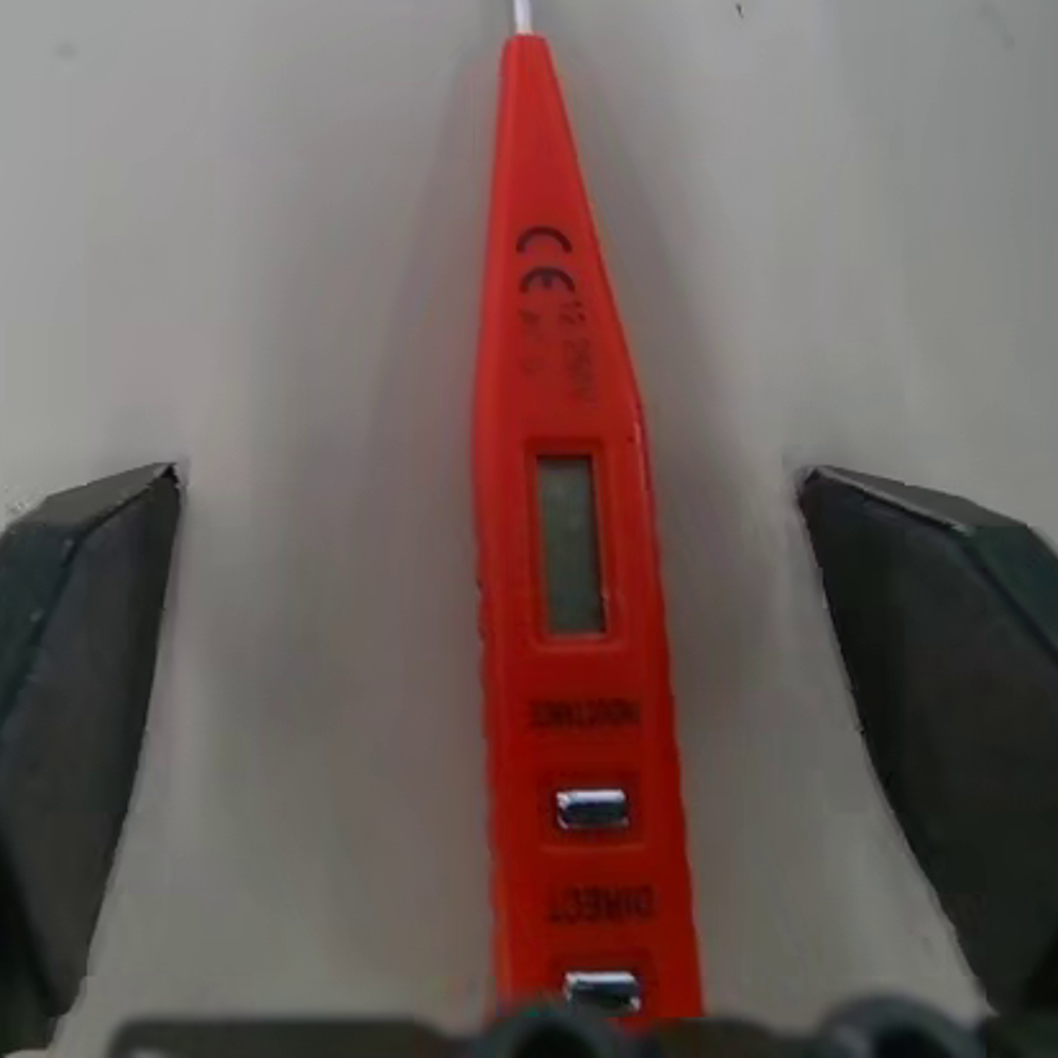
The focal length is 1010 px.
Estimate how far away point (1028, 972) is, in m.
0.067
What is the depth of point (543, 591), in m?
0.090
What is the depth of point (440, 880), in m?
0.092
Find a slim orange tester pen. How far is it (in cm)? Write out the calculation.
Location: (563, 520)
Edge pixels: (473, 484), (648, 469)
Size in pixels = √((648 - 473)² + (484 - 469)²) = 176 px
True size ≈ 1.6 cm
Distance = focal length × true size / size in pixels = 1010 × 1.6 / 176 = 9.2 cm
